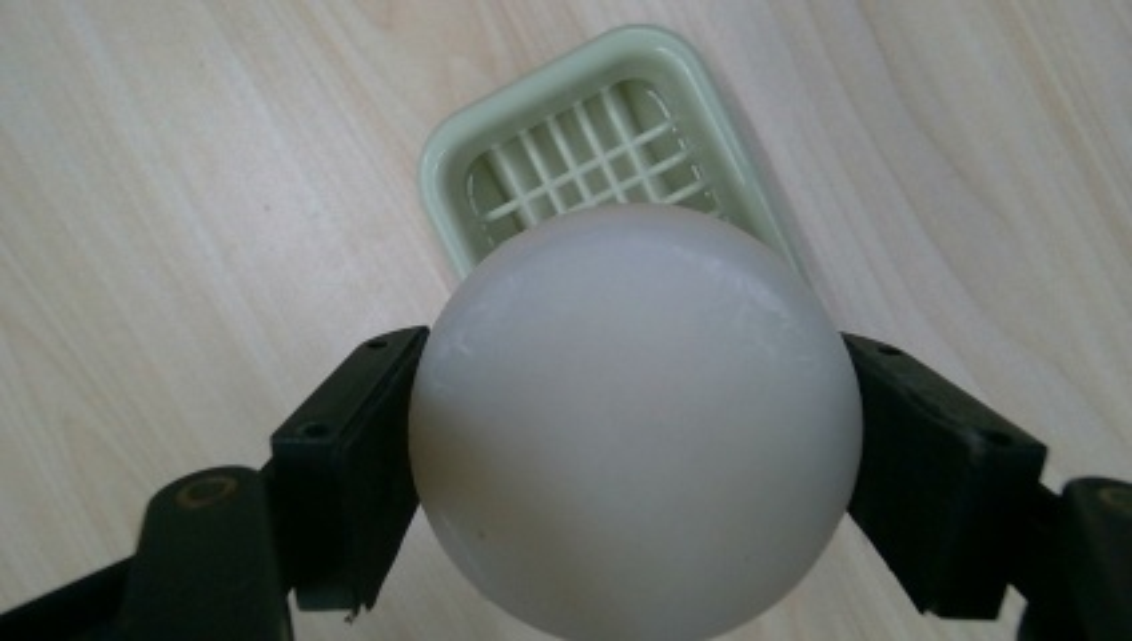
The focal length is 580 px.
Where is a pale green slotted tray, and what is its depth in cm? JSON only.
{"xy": [607, 129], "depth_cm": 17.2}
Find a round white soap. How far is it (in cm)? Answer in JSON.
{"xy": [634, 417], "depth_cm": 7.6}
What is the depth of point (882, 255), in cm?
18.5
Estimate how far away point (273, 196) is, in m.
0.193
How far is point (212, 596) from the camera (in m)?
0.050
